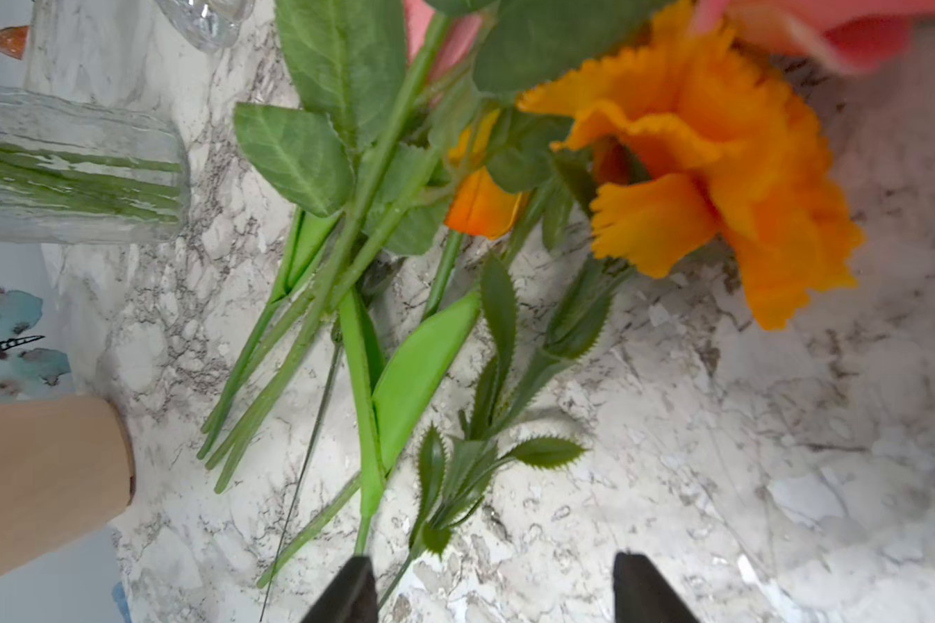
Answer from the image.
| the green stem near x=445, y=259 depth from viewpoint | 158 mm |
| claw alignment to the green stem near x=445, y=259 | 14 mm to the left, 35 mm up |
